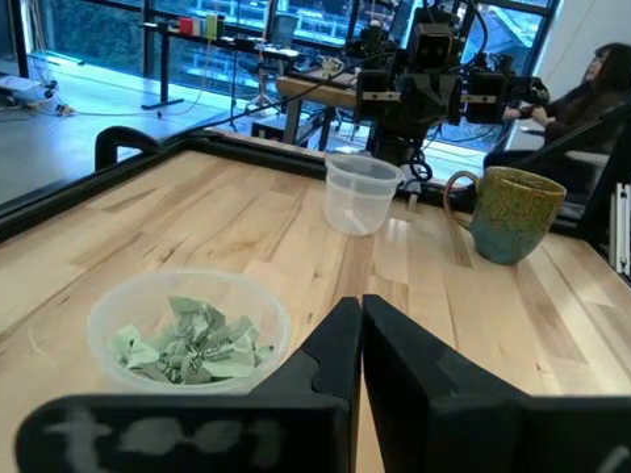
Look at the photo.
(1) Which is farther from the spot the photo was taken from, the surface at (164, 318) or the surface at (276, 28)? Tell me briefly.
Solution: The surface at (276, 28) is further.
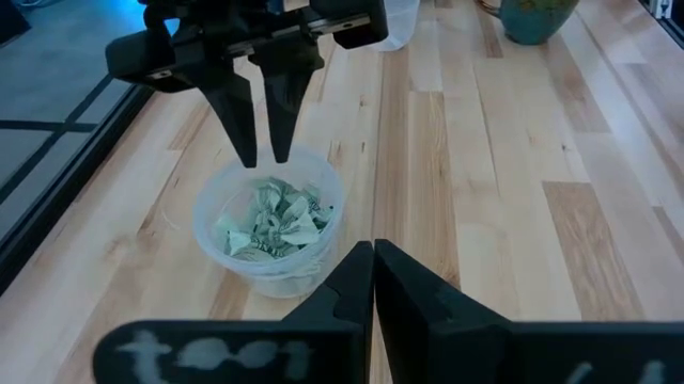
(2) Which is farther from the spot the photo was taken from, the surface at (30, 174) or the surface at (478, 239)? Tell me briefly.
Solution: The surface at (30, 174) is further.
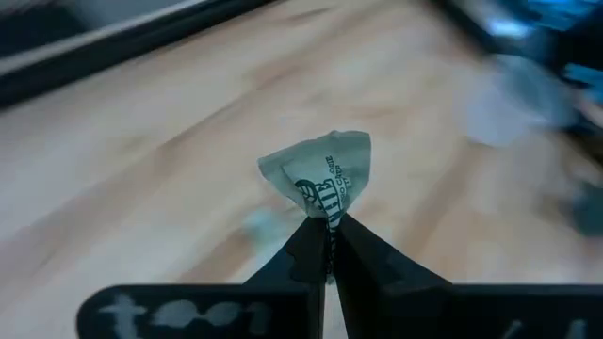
(3) Which is farther from the spot the photo was taken from, the surface at (497, 89) or the surface at (84, 211)? Tell me briefly.
Solution: The surface at (497, 89) is further.
